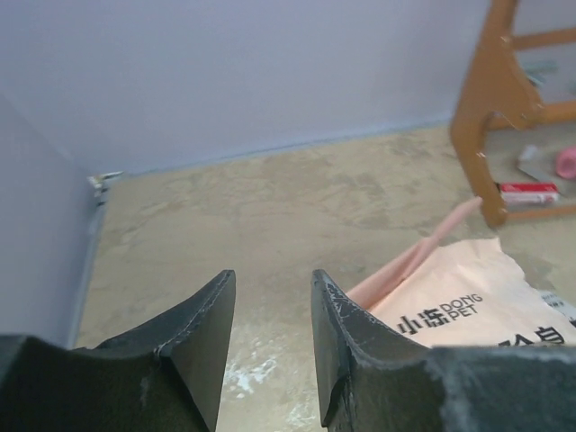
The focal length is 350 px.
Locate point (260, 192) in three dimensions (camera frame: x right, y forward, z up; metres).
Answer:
(-0.050, 0.552, 0.042)

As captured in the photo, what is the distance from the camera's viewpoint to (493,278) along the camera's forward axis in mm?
241

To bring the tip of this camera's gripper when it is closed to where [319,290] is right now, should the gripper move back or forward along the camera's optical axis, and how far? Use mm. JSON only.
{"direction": "back", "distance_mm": 24}

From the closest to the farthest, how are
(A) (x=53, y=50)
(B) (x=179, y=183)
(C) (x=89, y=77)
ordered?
(A) (x=53, y=50), (C) (x=89, y=77), (B) (x=179, y=183)

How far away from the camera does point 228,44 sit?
1.502 ft

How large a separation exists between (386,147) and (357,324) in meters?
0.516

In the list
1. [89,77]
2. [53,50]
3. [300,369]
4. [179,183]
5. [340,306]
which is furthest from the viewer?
[179,183]

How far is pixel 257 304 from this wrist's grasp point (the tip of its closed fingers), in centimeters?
32.0

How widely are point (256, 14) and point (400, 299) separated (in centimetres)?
38.7

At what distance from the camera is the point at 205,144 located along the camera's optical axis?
1.941 ft

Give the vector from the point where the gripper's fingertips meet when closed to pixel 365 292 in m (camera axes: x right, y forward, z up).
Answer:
(0.053, 0.067, -0.020)

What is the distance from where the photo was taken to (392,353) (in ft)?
0.236

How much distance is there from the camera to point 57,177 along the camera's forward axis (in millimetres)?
542

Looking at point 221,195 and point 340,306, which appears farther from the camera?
point 221,195

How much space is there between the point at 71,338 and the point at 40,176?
0.239 meters

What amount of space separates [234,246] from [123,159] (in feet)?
0.878

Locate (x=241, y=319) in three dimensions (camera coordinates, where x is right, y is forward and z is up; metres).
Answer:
(-0.065, 0.447, -0.128)

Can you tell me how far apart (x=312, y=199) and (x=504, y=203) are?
0.256 meters

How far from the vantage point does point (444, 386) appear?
33 mm

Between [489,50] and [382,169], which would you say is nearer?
[489,50]

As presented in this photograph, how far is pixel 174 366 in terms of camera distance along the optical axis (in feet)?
0.225

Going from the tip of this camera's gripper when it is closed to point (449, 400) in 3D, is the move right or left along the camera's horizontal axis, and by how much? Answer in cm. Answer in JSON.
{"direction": "right", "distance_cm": 2.3}

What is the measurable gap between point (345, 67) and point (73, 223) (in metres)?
0.489

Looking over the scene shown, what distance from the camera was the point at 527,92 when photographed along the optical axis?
357 millimetres

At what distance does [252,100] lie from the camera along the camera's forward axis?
1.746 ft

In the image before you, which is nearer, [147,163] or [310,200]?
[310,200]

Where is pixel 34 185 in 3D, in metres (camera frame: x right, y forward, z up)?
(-0.368, 0.493, 0.047)
